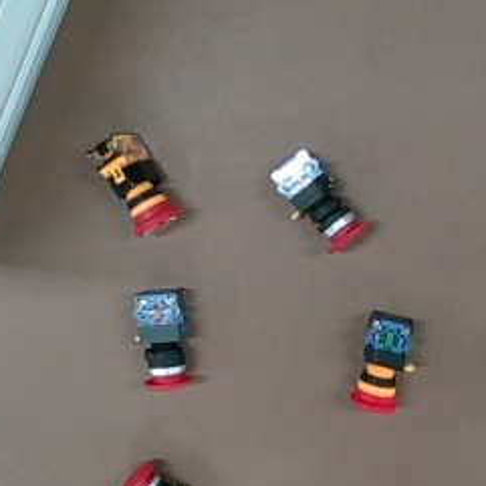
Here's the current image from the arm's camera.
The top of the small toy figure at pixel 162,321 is 0.027 meters above the table.
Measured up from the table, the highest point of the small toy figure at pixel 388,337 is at 0.029 meters.
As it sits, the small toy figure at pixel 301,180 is 0.023 meters tall.
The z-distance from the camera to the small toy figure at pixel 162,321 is 0.611 meters.
